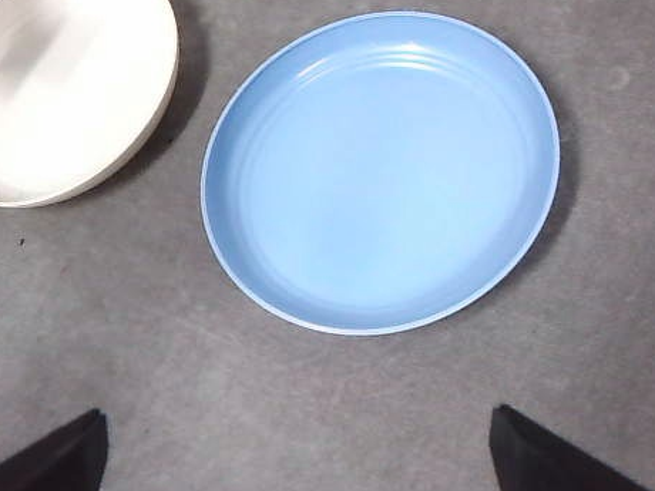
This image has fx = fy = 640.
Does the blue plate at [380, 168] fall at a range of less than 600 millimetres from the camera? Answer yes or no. yes
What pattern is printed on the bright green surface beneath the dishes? The surface beneath the dishes is not bright green; it is a dull greyish brown.
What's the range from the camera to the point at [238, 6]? 465 millimetres or so.
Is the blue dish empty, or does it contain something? The blue dish is empty.
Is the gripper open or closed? The gripper is open, with its two fingers spread well apart.
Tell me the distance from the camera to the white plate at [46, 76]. Approximately 475 millimetres.
